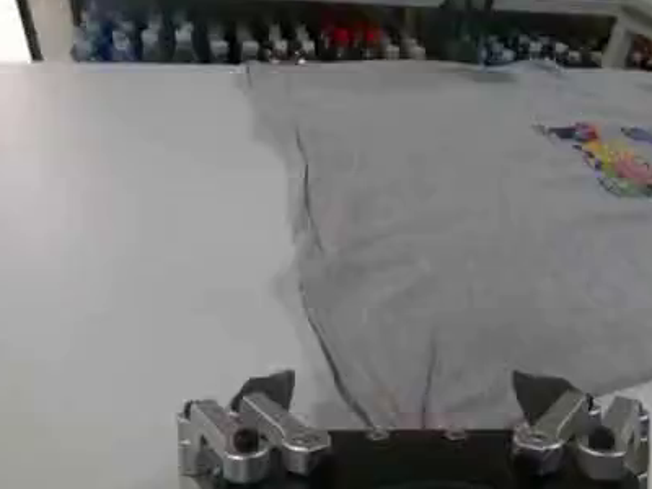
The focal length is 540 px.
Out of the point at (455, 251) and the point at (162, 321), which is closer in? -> point at (162, 321)
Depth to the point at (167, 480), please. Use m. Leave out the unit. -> 0.210
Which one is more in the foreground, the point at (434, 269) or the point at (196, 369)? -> point at (196, 369)
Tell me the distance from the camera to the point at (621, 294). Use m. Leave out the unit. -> 0.309
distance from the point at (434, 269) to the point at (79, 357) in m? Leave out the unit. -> 0.192
